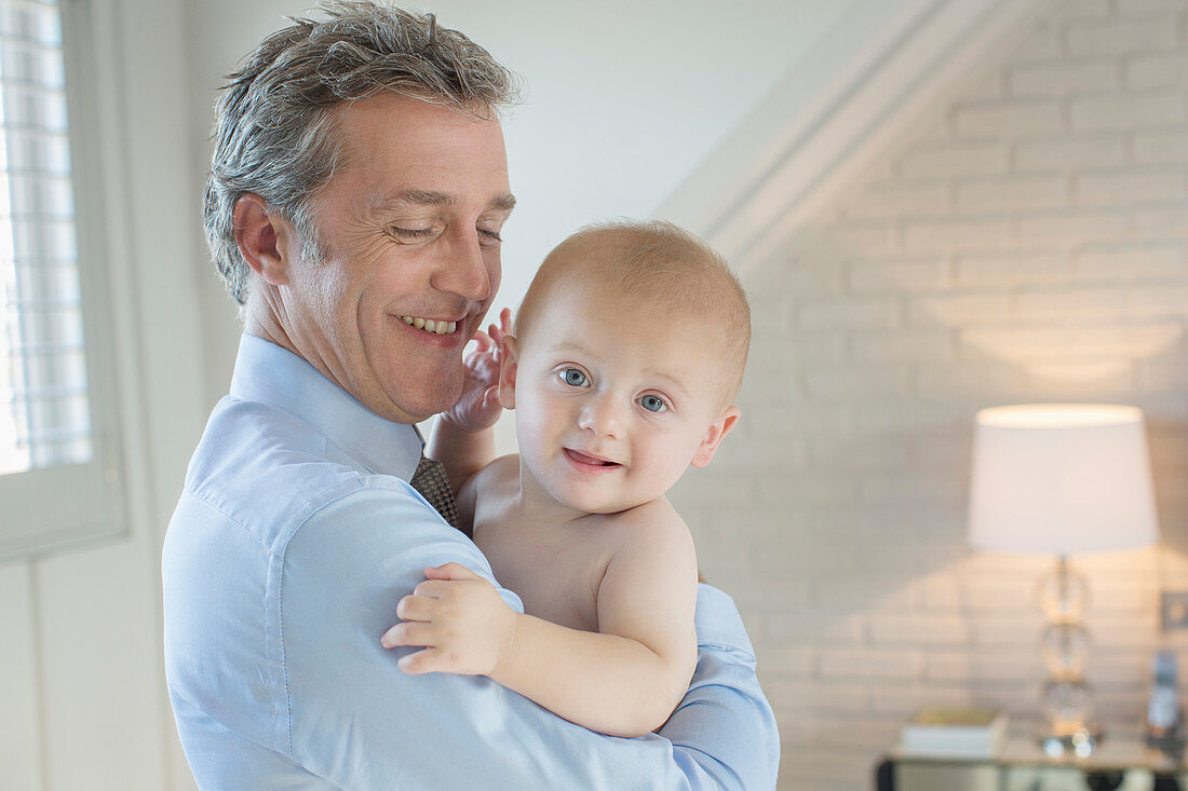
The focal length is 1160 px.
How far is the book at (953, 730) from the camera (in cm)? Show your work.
Edges: (901, 730), (1004, 734)
Physical span ≈ 27.4 cm
Apparent span = √((1004 − 901)² + (734 − 730)²) = 103 px
Distance = focal length × physical span ÷ apparent span = 1160 × 27.4 ÷ 103 = 308.6 cm
